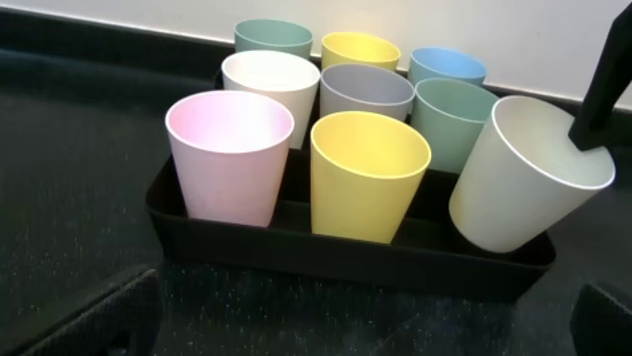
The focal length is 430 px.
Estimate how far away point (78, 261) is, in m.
0.274
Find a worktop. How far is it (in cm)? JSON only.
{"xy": [34, 126], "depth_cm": 38.7}
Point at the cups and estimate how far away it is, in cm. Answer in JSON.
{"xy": [370, 177], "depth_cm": 24.7}
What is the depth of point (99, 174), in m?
0.348
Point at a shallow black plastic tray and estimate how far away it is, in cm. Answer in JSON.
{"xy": [328, 257], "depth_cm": 27.6}
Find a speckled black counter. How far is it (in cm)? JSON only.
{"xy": [34, 194], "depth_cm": 31.7}
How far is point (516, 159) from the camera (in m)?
0.245
